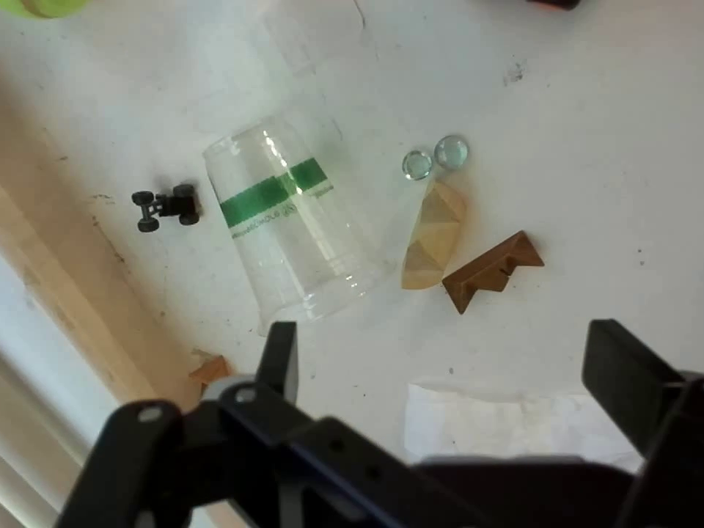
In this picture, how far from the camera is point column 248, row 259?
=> 37.1 centimeters
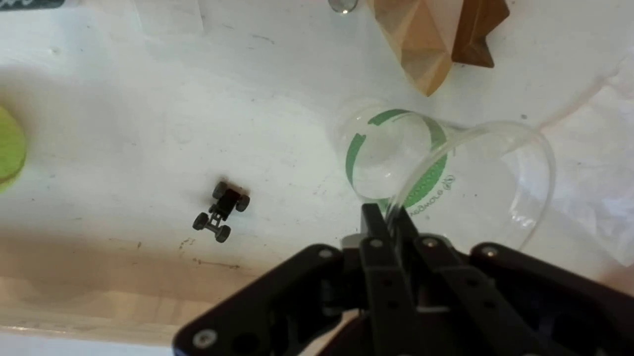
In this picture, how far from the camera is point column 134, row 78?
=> 22.3 centimeters
